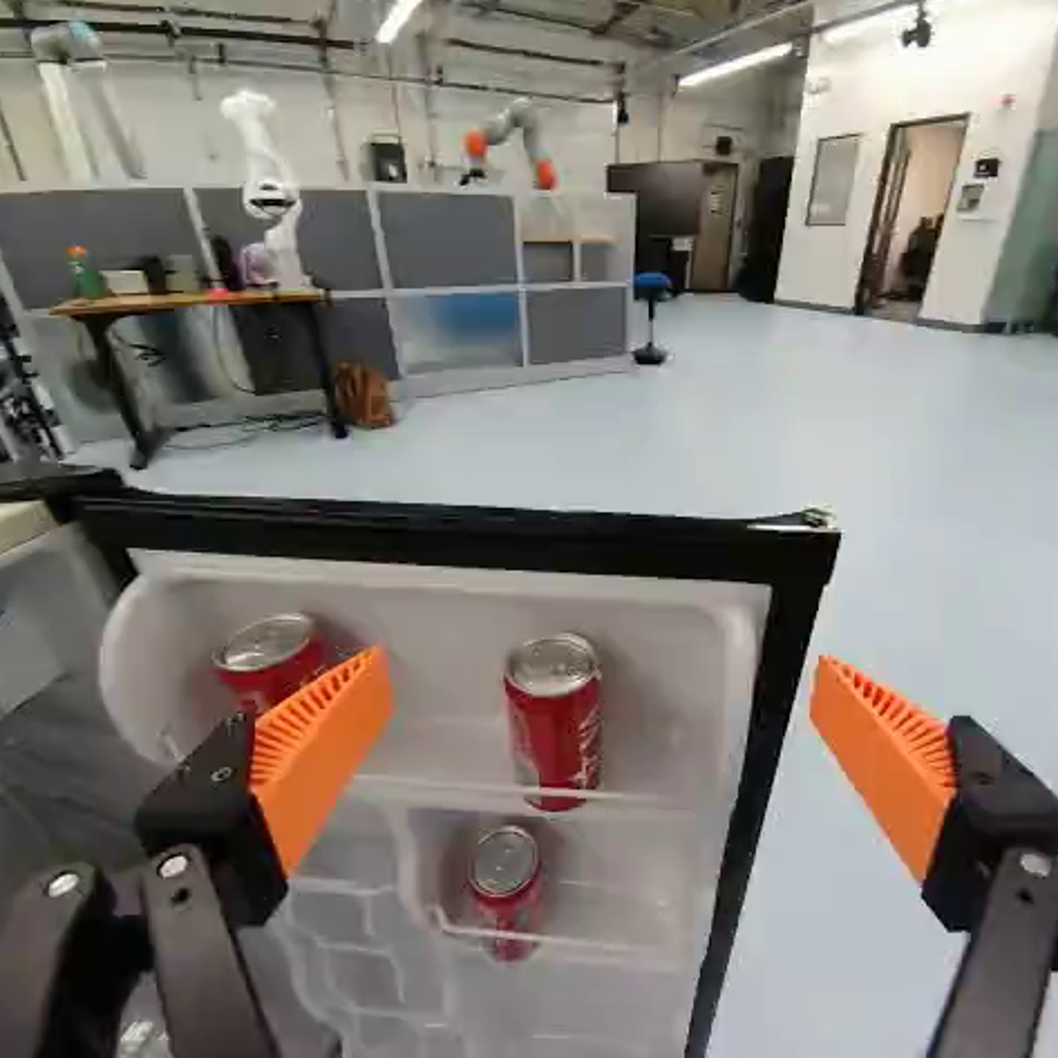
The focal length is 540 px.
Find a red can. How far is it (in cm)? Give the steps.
Pixel: (553, 672)
Edges: (550, 639), (557, 788)
Span in pixels = sqrt((557 - 550)^2 + (788 - 639)^2) = 149 px
Actual span ≈ 9.5 cm
Distance = focal length * actual span / span in pixels = 540 * 9.5 / 149 = 34.4 cm
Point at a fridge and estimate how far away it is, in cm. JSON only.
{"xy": [374, 967], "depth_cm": 48.0}
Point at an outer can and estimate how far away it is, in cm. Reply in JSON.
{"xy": [269, 656], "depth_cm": 31.6}
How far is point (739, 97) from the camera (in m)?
8.162
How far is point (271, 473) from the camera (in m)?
2.492
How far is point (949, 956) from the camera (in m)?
0.791
